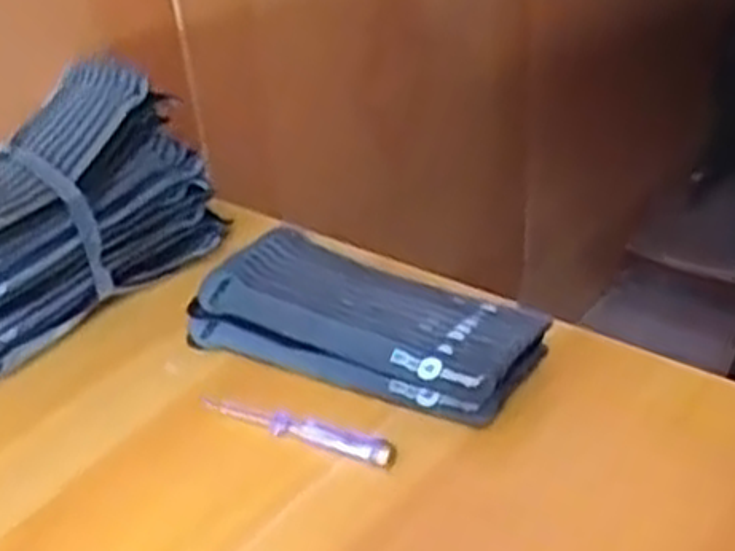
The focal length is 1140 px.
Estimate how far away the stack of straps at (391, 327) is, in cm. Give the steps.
Edge pixels: (205, 277), (533, 368)
True size across the view ≈ 19.9 cm
Size in the image = √((533 - 205)² + (368 - 277)²) = 340 px
Distance from the camera = focal length × true size / size in the image = 1140 × 19.9 / 340 = 66.7 cm
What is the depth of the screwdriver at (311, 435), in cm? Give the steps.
Edge pixels: (207, 400), (395, 457)
True size across the view ≈ 10.6 cm
Size in the image = √((395 - 207)² + (457 - 400)²) = 196 px
Distance from the camera = focal length × true size / size in the image = 1140 × 10.6 / 196 = 61.7 cm
